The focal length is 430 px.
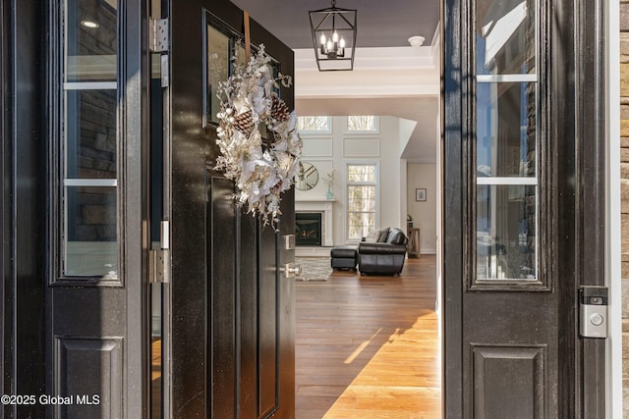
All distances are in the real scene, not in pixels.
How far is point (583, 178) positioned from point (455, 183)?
381 mm

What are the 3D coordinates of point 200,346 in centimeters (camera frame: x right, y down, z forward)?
(-46, 55, 173)

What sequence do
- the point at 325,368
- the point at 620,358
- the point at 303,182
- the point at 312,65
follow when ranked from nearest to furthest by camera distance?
the point at 620,358 < the point at 325,368 < the point at 312,65 < the point at 303,182

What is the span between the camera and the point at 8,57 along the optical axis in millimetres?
1489

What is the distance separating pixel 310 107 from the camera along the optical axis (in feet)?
16.8

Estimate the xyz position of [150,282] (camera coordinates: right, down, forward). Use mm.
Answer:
(-593, 264, 1567)

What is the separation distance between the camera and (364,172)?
39.2ft

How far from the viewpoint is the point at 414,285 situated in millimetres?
7199

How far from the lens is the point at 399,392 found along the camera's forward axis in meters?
3.02

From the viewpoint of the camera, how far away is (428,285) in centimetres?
720

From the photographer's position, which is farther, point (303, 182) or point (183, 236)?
point (303, 182)

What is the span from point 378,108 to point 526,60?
3.69 m

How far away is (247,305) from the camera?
2.08 meters

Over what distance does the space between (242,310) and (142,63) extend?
3.77ft

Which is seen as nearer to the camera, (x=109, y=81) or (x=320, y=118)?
(x=109, y=81)

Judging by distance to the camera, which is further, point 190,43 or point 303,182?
point 303,182

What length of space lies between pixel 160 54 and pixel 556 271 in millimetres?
1586

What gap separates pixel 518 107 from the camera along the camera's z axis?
151 centimetres

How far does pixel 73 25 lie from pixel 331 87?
3270 mm

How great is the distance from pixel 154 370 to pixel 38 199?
756 mm

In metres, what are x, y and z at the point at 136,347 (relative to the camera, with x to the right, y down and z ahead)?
(-0.64, 0.49, 1.54)

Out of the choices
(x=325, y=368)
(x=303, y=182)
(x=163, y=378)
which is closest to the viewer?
(x=163, y=378)

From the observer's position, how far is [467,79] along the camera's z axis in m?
1.48
